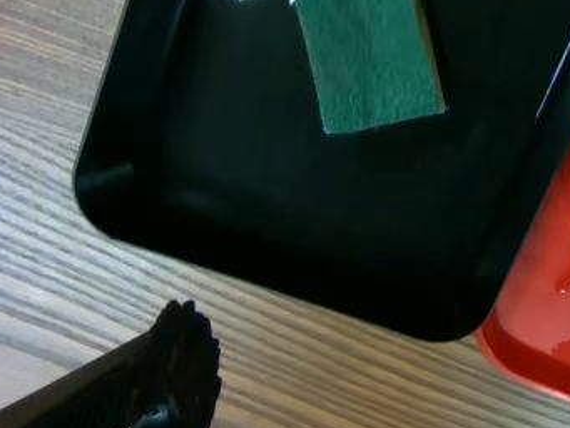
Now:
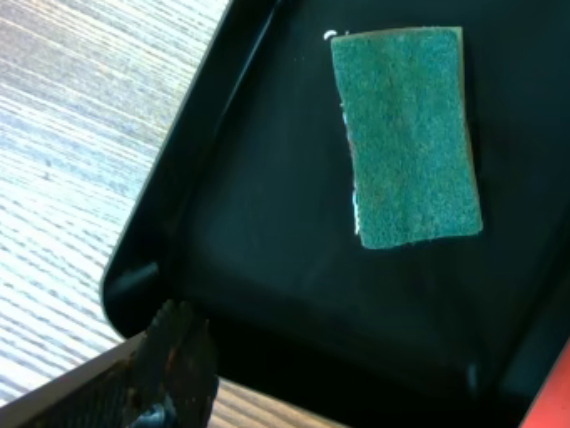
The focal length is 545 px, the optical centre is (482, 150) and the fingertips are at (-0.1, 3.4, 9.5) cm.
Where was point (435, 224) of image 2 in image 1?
[395, 106]
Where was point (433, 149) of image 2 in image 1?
[386, 30]
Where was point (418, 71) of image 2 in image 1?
out of view
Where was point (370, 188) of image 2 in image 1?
[327, 74]
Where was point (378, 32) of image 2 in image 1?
out of view
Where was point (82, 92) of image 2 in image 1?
[39, 4]
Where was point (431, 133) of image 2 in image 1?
[383, 15]
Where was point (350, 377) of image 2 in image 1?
[332, 268]
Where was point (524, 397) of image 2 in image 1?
[494, 278]
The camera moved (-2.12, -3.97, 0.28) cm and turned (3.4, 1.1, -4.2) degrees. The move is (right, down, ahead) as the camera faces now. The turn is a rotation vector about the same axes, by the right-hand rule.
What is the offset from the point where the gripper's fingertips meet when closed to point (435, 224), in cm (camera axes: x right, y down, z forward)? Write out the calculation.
Match in image 1: (395, 106)
Lens distortion: small
Corrected for the turn = (395, 106) rotated by (-3.4, -1.1, 4.2) degrees = (387, 132)
Shift in y = 132 - 224 = -92 px
Pixels from centre = 132 - 150 = -18 px
Depth = (focal length * move down - pixels from centre * move ahead) / shift = (545 * (-3.97) - (-18) * 0.28) / (-92) = (-2163.65 - (-5.04)) / (-92) = -2158.61 / (-92) = 23.5 cm
Right of the camera = (x - centre x) * depth / focal length = (435 - 482) * 23.5 / 545 = -2.0 cm
Down from the camera = (y - centre y) * depth / focal length = (224 - 150) * 23.5 / 545 = 3.2 cm
Offset = (right, down, depth) - fingertips = (-2.0, 3.2, 23.5) - (-0.1, 3.4, 9.5) = (-1.9, -0.2, 14.0) cm
Is that point where the fingertips would close? no
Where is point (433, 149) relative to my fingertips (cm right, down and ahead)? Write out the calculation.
Match in image 1: (386, 30)
Lens distortion: small
Corrected for the turn = (386, 30) rotated by (-3.4, -1.1, 4.2) degrees = (384, 56)
Shift in y = 56 - 149 = -93 px
Pixels from centre = 56 - 150 = -94 px
Depth = (focal length * move down - pixels from centre * move ahead) / shift = (545 * (-3.97) - (-94) * 0.28) / (-93) = (-2163.65 - (-26.32)) / (-93) = -2137.33 / (-93) = 23.0 cm
Right of the camera = (x - centre x) * depth / focal length = (433 - 482) * 23.0 / 545 = -2.1 cm
Down from the camera = (y - centre y) * depth / focal length = (149 - 150) * 23.0 / 545 = 0.0 cm
Offset = (right, down, depth) - fingertips = (-2.1, 0.0, 23.0) - (-0.1, 3.4, 9.5) = (-2.0, -3.4, 13.5) cm
Is that point where the fingertips would close? no
